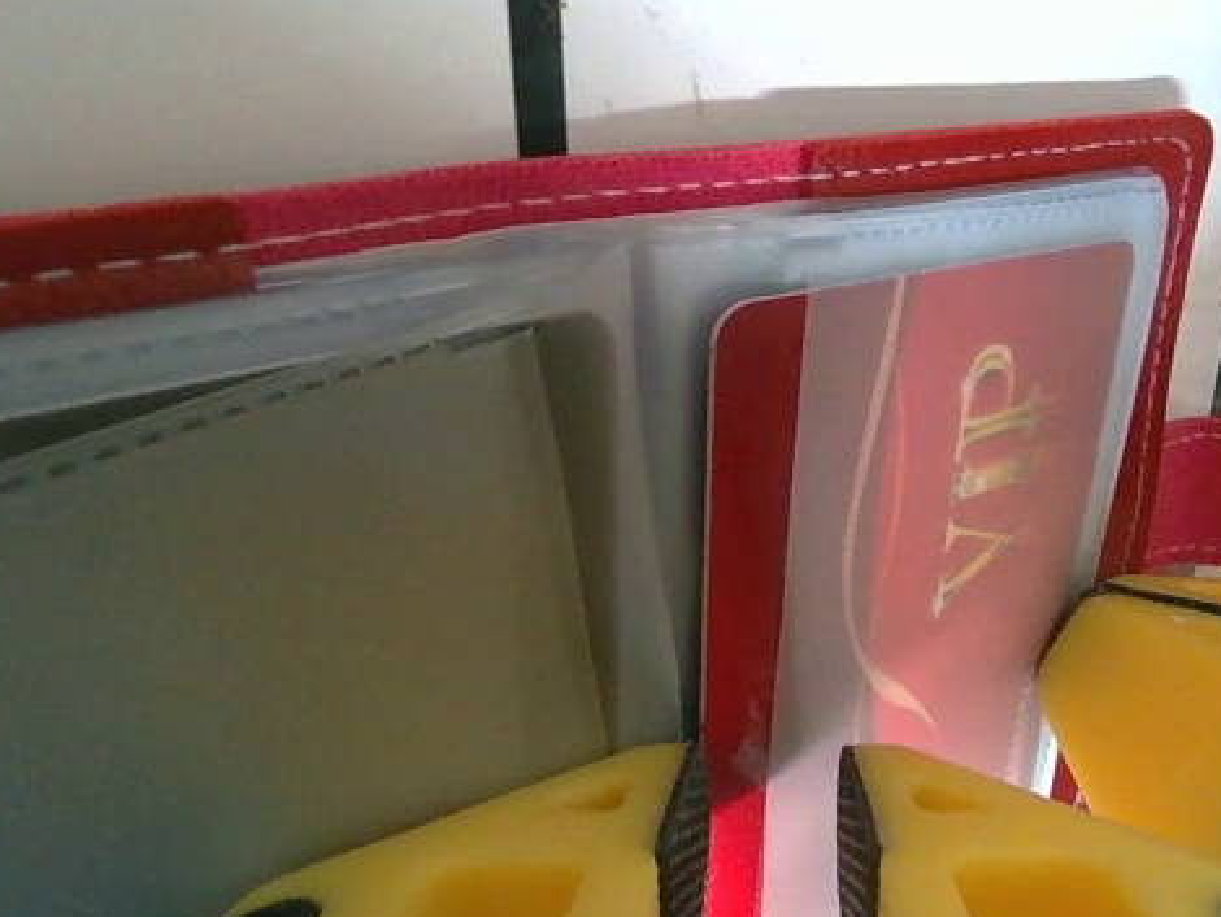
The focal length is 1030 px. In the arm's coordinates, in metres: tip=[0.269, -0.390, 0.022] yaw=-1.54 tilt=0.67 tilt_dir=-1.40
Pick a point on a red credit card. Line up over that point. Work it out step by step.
Red credit card: pixel (967, 463)
Spot straight below the gripper: (757, 780)
Offset right in the picture ≈ 0.026 m
Offset up in the picture ≈ 0.025 m
Picture right, in the arm's axes = (cos(yaw), sin(yaw)) = (cos(-1.54), sin(-1.54)) = (0.031, -1.000)
Picture up, in the arm's axes = (-sin(yaw), cos(yaw)) = (1.000, 0.031)
Move = offset right × picture right + offset up × picture up = 0.026 × (0.031, -1.000) + 0.025 × (1.000, 0.031) = (0.026, -0.025) m
Goal = tip + move = (0.269, -0.390) + (0.026, -0.025) = (0.295, -0.415) m
Distance to move = √(0.026² + (-0.025)²) = 0.036 m
Lined up already (within 0.02 m)? 0.036 ≥ 0.02, so no
